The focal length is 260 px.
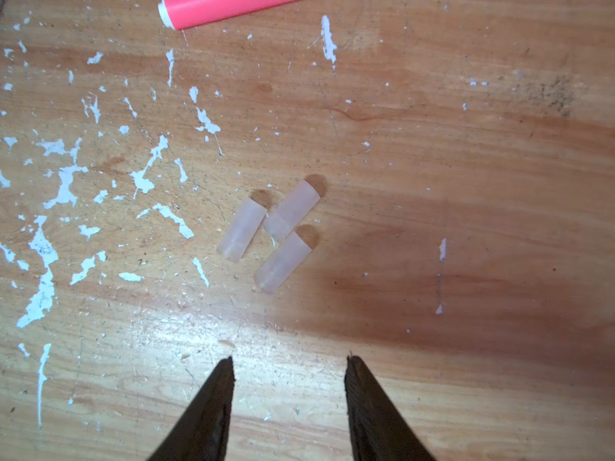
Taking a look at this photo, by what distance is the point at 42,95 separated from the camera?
160 millimetres

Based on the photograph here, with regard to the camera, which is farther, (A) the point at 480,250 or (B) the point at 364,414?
(A) the point at 480,250

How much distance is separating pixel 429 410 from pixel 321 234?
0.116 m

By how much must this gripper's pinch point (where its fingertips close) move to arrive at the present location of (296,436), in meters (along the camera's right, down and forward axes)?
(0.001, 0.070, 0.065)

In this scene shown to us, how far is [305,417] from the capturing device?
6.31 inches

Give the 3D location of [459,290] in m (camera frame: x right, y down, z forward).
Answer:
(0.090, 0.033, 0.160)

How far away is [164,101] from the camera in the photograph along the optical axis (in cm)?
16.0

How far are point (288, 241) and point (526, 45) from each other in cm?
17.9

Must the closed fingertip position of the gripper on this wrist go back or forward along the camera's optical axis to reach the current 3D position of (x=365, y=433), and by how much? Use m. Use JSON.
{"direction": "back", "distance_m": 0.017}

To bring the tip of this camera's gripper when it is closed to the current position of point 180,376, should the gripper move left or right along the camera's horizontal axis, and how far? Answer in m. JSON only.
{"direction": "left", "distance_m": 0.073}

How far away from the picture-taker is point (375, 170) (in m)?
0.160

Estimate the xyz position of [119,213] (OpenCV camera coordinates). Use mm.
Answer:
(-123, -11, 160)

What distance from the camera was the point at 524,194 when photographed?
0.526ft

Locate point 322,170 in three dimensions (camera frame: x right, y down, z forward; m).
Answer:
(0.009, -0.035, 0.160)

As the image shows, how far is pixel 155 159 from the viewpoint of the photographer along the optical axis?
0.160 meters

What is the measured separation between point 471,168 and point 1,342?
320 mm

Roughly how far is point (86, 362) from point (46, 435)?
0.053 metres

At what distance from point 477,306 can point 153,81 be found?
241 mm

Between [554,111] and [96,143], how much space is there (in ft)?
0.937

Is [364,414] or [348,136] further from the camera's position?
[348,136]

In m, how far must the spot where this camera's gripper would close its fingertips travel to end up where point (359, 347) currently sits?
0.078

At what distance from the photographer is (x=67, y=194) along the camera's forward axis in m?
0.160

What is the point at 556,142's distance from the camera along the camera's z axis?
0.525 feet

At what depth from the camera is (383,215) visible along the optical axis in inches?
6.32
